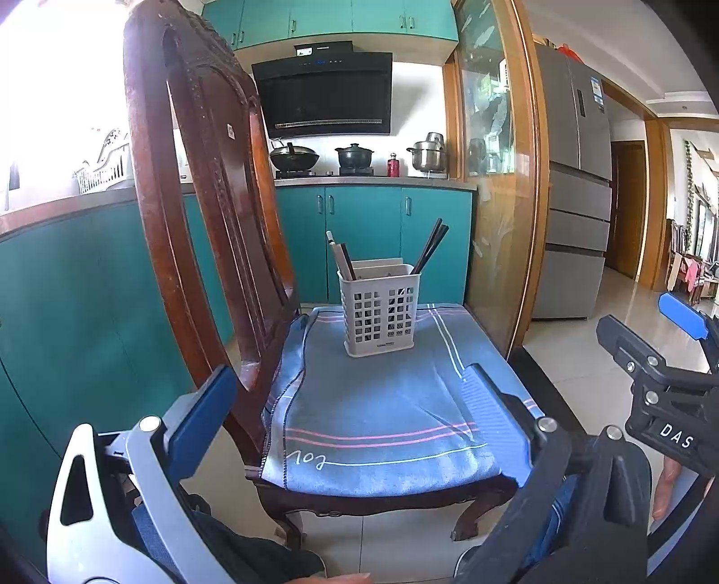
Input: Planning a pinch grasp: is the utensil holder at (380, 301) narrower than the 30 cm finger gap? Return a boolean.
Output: True
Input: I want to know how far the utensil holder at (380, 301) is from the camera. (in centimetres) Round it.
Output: Roughly 48 cm from the viewpoint.
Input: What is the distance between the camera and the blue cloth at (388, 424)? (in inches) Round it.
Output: 14 in from the camera.
